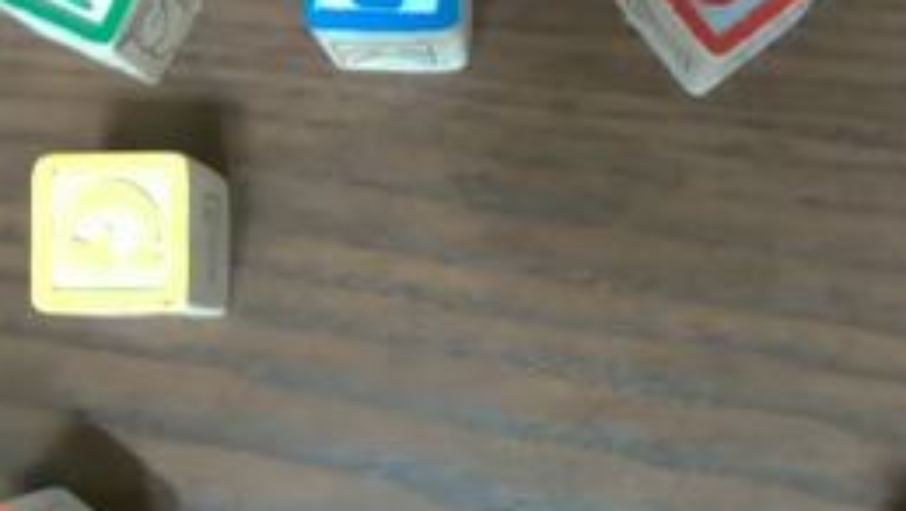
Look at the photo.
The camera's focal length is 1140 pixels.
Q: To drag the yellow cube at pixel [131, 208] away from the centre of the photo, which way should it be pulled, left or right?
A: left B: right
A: A: left
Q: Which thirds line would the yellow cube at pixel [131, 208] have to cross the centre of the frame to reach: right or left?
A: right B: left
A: A: right
